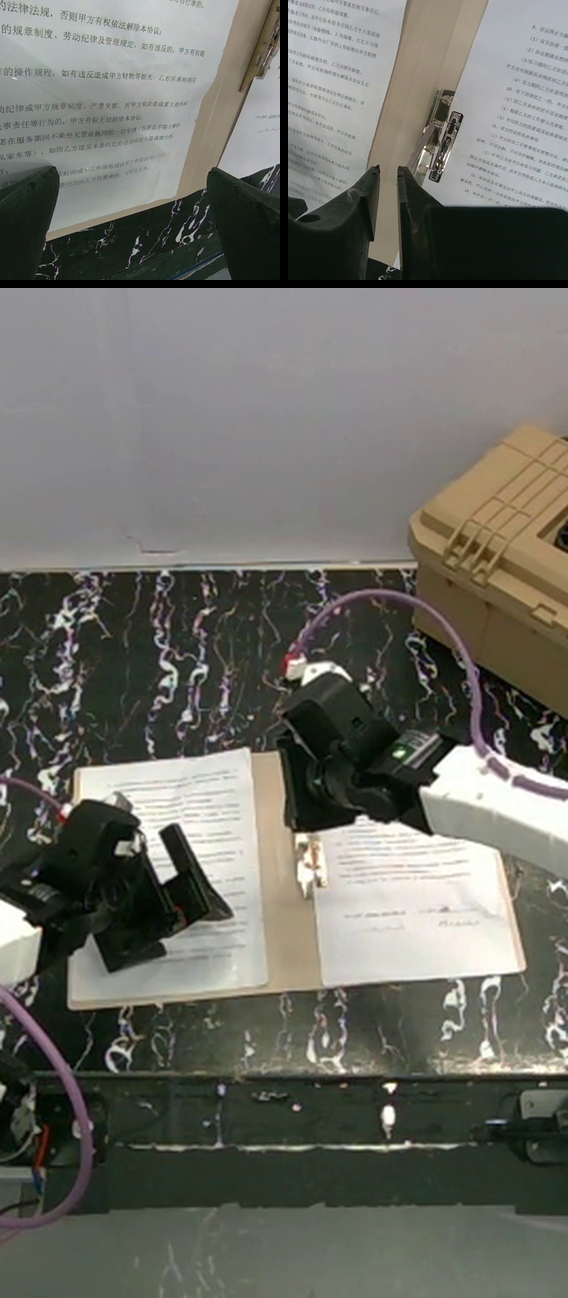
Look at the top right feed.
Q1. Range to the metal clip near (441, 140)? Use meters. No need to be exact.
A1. ~0.24 m.

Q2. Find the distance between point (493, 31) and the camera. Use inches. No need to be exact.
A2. ~8 in.

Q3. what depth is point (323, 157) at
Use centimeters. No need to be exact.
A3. ~26 cm.

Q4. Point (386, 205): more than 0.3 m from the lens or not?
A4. No.

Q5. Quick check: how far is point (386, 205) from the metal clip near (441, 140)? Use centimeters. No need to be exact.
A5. ~9 cm.

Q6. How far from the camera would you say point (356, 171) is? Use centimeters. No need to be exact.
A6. ~25 cm.

